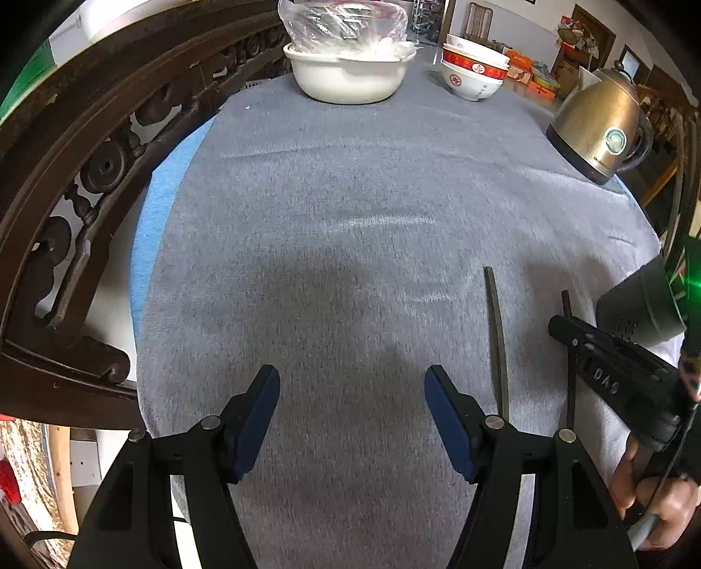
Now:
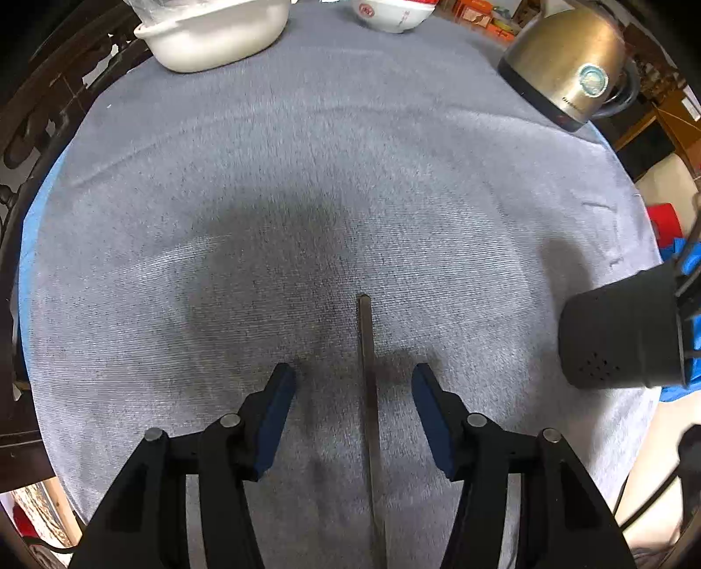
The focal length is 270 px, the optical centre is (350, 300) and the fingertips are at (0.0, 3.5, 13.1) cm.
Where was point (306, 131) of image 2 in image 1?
[437, 167]
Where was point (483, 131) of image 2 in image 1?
[541, 183]
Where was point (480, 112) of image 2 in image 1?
[537, 169]
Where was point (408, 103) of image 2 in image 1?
[494, 159]
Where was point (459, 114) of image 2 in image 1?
[525, 170]
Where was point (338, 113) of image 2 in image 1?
[454, 159]
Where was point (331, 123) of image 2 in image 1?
[452, 165]
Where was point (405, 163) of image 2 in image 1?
[499, 198]
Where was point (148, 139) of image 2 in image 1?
[295, 144]
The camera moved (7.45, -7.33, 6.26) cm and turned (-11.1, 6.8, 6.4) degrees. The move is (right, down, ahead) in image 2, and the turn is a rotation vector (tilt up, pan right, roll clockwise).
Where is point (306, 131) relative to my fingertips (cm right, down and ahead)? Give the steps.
In image 1: (437, 167)
Lens distortion: too large to triangulate
Depth by eye: about 15.8 cm
Right of the camera: about -3.1 cm
Down from the camera: about -11.7 cm
From the fingertips = (right, down, depth) - fingertips = (-3.1, -11.7, 15.8) - (0.0, 3.5, 13.1) = (-3.1, -15.2, 2.7) cm
If I closed now, would that point be between the fingertips? no
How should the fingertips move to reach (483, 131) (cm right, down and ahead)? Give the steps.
In image 1: (541, 183)
Lens distortion: too large to triangulate
Depth by eye: about 18.2 cm
Right of the camera: about 11.8 cm
Down from the camera: about -14.9 cm
From the fingertips = (right, down, depth) - fingertips = (11.8, -14.9, 18.2) - (0.0, 3.5, 13.1) = (11.8, -18.4, 5.1) cm
If I closed now, would that point be between the fingertips? no
